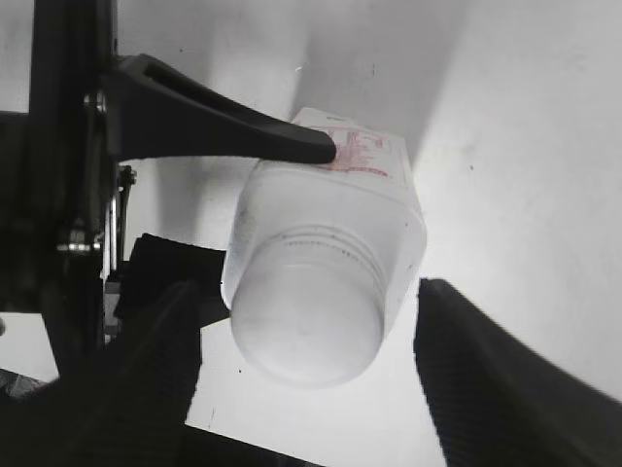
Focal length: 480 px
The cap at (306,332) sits 5 inches from the camera.
